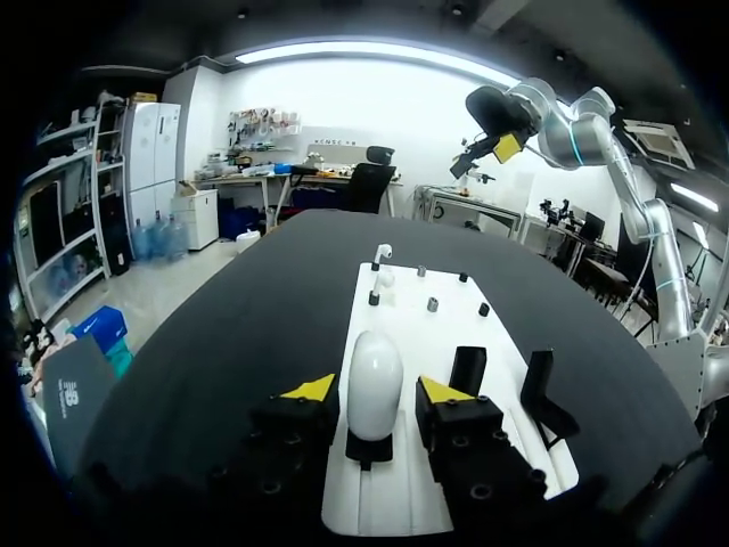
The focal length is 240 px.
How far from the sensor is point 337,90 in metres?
2.27

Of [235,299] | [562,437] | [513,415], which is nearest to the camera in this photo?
[562,437]

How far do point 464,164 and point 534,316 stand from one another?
0.785 ft

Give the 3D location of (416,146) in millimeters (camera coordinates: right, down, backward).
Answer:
(436, -1758, -2618)

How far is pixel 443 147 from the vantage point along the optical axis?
8.549 ft

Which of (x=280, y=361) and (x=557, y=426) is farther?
(x=280, y=361)

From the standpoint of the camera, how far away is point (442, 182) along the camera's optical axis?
2.81 meters

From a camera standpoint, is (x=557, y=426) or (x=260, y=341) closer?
(x=557, y=426)

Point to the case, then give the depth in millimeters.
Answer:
[375, 385], 88 millimeters

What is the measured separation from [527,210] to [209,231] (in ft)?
13.44

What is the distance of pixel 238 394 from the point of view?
0.427 ft

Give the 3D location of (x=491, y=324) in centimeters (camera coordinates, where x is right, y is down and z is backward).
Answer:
(11.6, 3.9, -23.3)

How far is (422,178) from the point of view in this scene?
110.20 inches

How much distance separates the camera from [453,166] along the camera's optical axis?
1.034 ft

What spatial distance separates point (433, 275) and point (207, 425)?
0.30 meters

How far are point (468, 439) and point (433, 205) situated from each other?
2.35 meters

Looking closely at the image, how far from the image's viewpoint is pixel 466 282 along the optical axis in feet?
1.03

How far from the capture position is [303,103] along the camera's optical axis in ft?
7.64
